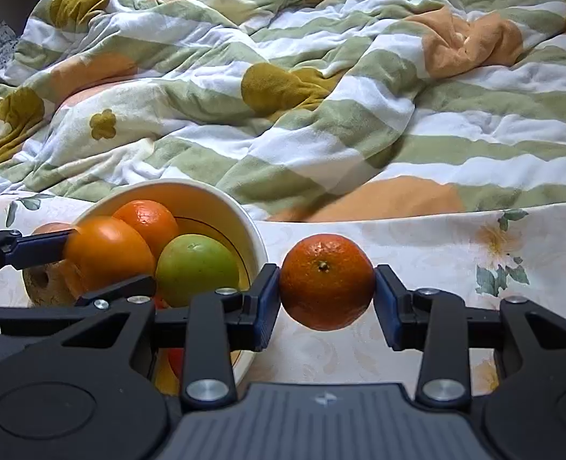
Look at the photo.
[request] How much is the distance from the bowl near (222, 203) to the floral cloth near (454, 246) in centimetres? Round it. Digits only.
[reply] 16
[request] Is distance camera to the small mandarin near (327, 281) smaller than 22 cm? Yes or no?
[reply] Yes.
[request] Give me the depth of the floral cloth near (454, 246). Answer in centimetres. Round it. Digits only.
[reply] 26
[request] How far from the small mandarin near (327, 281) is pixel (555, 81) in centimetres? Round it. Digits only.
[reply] 65
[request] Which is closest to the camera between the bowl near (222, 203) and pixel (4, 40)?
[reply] bowl near (222, 203)
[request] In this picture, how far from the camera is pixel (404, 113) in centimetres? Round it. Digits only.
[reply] 56
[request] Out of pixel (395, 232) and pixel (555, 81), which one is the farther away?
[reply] pixel (555, 81)
